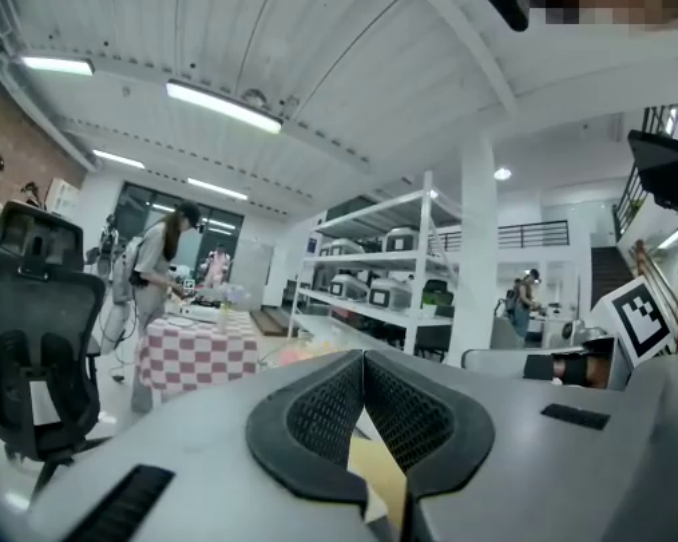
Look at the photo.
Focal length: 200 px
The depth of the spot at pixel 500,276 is 5.64 m.
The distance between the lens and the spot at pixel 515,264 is 5.27 m.
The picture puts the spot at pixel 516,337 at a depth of 1.28 m.
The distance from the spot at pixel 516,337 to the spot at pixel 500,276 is 5.92 m.
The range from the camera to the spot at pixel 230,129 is 2.26 m.
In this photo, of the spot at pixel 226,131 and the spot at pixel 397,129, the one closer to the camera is the spot at pixel 397,129.
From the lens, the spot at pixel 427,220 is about 1.18 m away.
